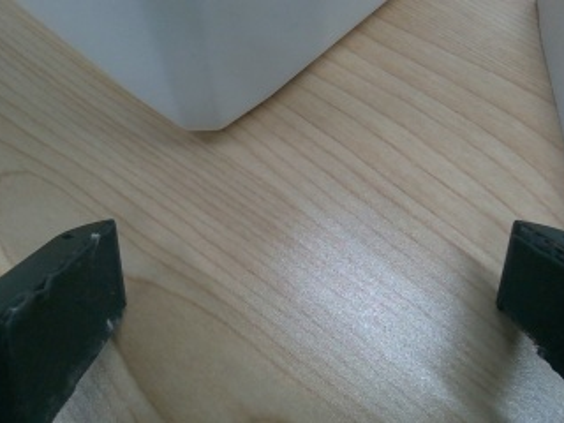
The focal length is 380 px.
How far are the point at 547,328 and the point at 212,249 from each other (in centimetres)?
7.6

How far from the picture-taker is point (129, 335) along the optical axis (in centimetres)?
9.3

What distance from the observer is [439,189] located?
112 mm

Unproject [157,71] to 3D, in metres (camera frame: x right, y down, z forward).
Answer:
(-0.026, -0.030, 0.081)

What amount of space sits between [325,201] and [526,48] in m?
0.10

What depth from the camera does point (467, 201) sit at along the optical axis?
11.0 centimetres

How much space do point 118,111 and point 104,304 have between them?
0.07 metres

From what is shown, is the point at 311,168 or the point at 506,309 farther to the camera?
the point at 311,168

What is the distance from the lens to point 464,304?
0.319 feet

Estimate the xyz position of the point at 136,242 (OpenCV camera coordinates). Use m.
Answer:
(-0.040, 0.008, 0.104)

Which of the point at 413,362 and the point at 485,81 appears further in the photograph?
the point at 485,81

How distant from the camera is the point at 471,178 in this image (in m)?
0.11

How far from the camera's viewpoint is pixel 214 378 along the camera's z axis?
89 millimetres

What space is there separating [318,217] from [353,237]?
11 mm

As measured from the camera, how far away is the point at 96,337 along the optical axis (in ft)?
0.24

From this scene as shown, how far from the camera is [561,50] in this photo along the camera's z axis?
0.420 ft

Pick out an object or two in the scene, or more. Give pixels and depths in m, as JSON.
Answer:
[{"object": "white bin", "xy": [203, 53], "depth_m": 0.077}]
